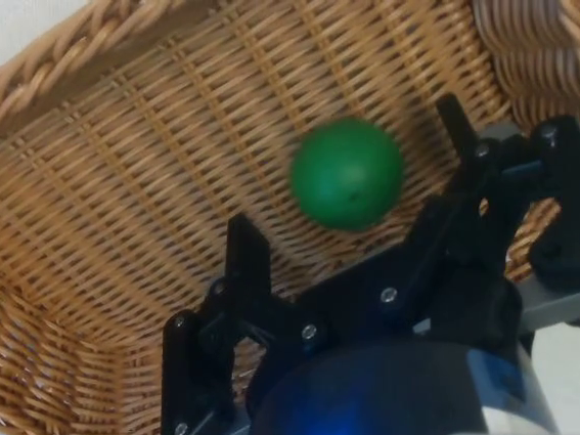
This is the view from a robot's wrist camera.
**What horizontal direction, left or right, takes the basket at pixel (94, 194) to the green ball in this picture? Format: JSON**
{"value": "right"}

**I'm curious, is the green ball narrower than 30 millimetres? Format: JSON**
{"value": false}

